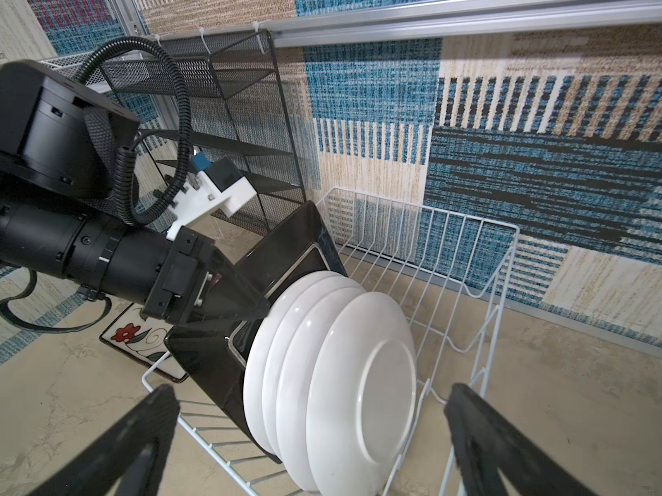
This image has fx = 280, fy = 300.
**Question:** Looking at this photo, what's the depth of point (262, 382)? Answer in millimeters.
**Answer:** 253 mm

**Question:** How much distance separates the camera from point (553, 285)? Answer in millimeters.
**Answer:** 468 mm

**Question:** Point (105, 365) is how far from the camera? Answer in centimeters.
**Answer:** 46.0 cm

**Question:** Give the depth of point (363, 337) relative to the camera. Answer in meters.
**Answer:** 0.265 m

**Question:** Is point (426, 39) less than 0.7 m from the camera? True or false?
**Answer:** true

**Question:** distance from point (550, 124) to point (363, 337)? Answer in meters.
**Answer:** 0.336 m

